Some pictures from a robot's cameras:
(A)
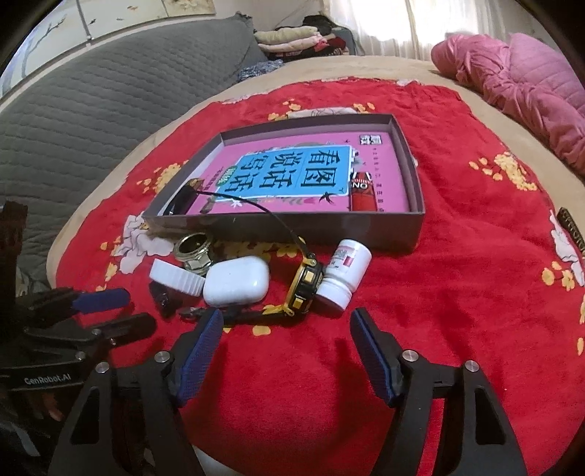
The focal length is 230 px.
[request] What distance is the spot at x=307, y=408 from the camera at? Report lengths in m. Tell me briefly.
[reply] Around 0.110 meters.
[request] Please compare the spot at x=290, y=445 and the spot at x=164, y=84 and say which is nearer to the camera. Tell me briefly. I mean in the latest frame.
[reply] It looks like the spot at x=290, y=445 is nearer.
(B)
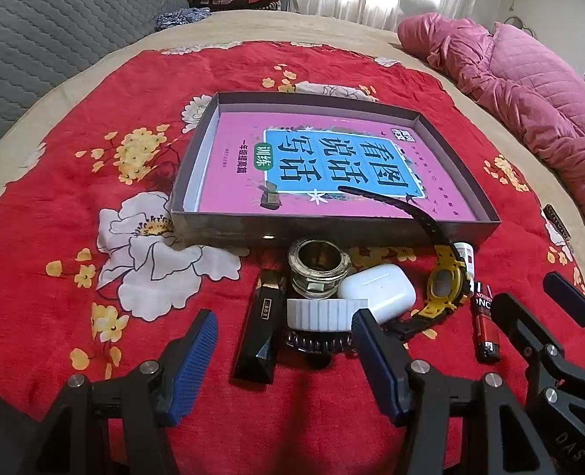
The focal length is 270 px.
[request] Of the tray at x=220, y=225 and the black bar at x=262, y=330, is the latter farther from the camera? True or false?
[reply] False.
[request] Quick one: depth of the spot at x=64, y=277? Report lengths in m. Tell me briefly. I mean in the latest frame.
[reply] Looks like 0.159 meters.
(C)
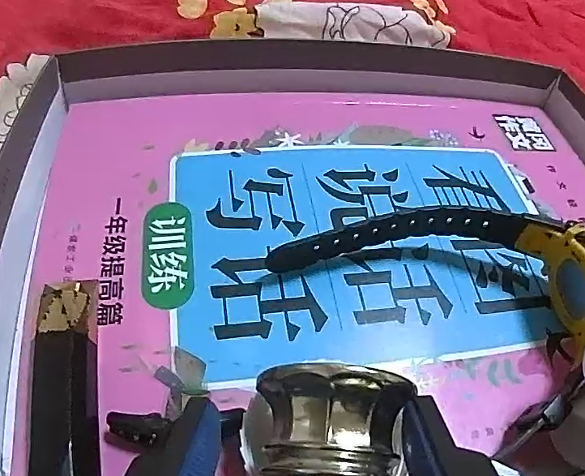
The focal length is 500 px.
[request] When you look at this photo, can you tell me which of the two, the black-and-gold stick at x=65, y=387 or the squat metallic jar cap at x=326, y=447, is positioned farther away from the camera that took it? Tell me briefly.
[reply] The black-and-gold stick is further.
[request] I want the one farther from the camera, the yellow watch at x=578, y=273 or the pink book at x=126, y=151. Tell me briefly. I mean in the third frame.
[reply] It's the pink book.
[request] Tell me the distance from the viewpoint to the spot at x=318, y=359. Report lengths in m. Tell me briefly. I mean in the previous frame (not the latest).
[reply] The depth is 0.154 meters.
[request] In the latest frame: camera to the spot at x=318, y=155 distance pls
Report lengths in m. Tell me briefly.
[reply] Roughly 0.231 meters.
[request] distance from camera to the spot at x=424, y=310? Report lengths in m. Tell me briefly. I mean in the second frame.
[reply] Roughly 0.190 meters from the viewpoint.
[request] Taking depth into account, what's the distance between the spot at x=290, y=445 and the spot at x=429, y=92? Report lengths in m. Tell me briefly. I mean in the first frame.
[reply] It's about 0.672 meters.
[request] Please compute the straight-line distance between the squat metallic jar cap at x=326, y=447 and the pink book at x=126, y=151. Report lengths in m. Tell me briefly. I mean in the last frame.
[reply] 0.169 meters
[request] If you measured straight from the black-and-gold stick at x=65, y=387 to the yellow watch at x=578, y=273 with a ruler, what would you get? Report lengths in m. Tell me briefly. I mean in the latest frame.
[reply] They're about 0.180 meters apart.
